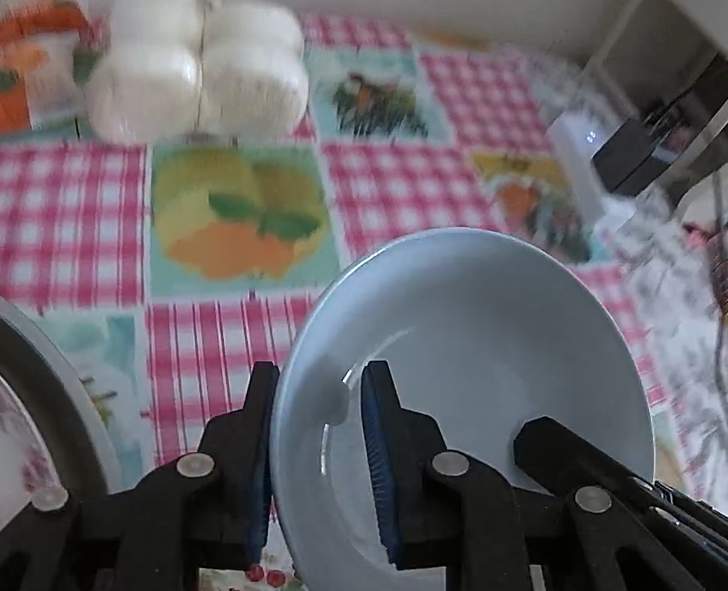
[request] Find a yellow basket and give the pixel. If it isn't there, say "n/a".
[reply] n/a
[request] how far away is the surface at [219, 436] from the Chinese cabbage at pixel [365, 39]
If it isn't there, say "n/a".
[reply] n/a
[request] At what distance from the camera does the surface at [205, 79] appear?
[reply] The camera is 0.254 m from the surface at [205, 79].
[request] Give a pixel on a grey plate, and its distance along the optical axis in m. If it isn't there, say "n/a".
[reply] [25, 326], 0.164 m
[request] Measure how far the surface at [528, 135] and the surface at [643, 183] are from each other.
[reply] I'd say 0.123 m.
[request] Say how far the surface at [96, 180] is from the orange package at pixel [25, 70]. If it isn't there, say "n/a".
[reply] They're about 0.102 m apart.
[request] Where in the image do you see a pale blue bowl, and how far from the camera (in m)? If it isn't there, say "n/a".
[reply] [472, 341], 0.158 m
